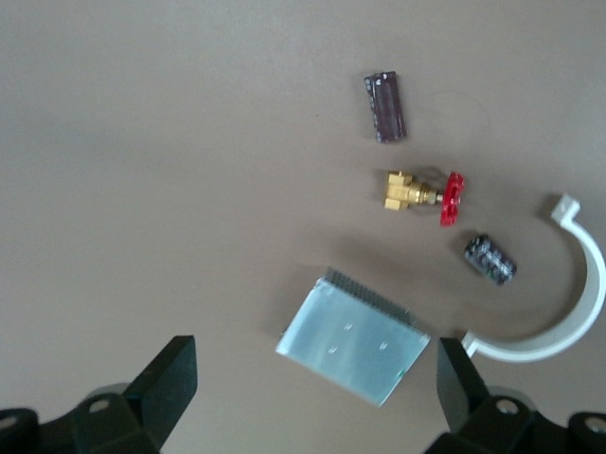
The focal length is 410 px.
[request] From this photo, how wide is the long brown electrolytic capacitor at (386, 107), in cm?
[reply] Around 2.7 centimeters.
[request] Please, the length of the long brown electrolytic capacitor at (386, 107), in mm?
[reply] Around 63 millimeters.
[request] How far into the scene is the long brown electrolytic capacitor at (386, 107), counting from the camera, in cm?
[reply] Around 37.7 centimeters.
